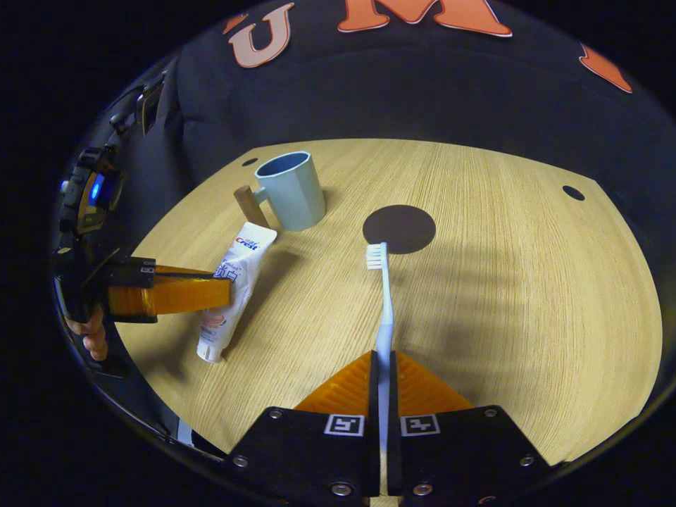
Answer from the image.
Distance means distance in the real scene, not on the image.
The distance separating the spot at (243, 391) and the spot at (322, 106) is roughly 670 mm.
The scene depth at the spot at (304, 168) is 226 mm.
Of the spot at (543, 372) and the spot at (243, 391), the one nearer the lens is the spot at (543, 372).
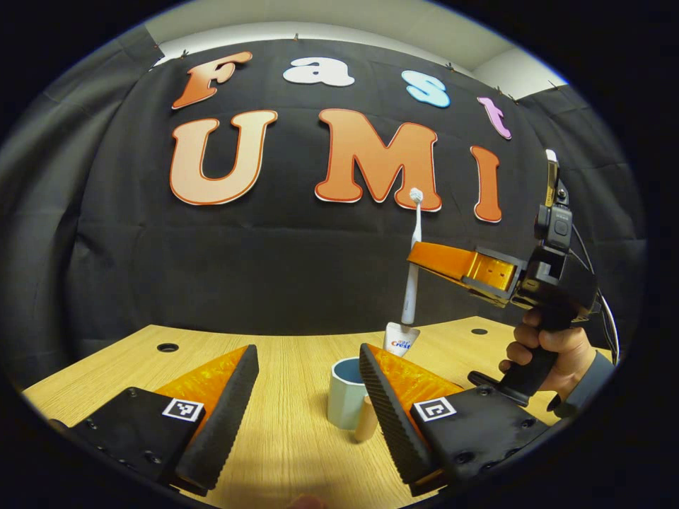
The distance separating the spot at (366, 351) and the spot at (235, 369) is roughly 82 mm.
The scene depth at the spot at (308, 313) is 613 mm.
